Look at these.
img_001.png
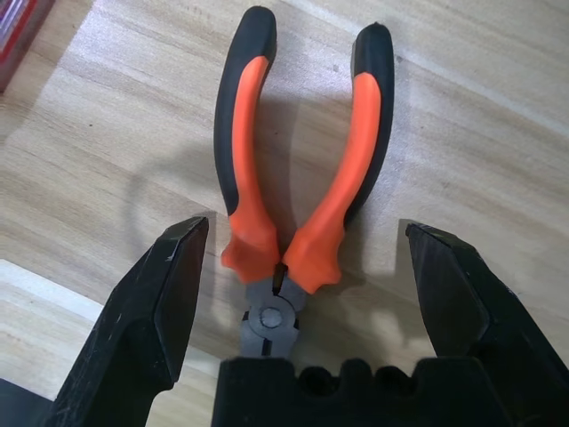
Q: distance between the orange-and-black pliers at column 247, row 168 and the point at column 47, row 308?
11.2cm
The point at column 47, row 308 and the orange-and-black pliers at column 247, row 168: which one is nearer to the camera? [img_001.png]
the orange-and-black pliers at column 247, row 168
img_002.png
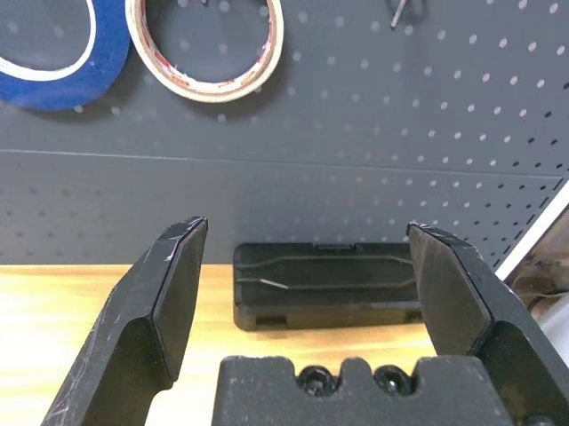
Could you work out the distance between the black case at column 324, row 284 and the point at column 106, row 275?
21.2cm
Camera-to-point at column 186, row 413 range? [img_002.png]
26.3cm
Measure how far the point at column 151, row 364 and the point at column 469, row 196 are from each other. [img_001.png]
12.2cm
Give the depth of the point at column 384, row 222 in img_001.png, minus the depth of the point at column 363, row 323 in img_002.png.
-19.9cm
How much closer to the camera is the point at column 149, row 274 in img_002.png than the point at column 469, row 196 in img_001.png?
3.8cm
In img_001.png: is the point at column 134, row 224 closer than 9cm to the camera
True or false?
false
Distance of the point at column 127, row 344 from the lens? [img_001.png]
7.5cm
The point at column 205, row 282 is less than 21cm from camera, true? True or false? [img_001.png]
true
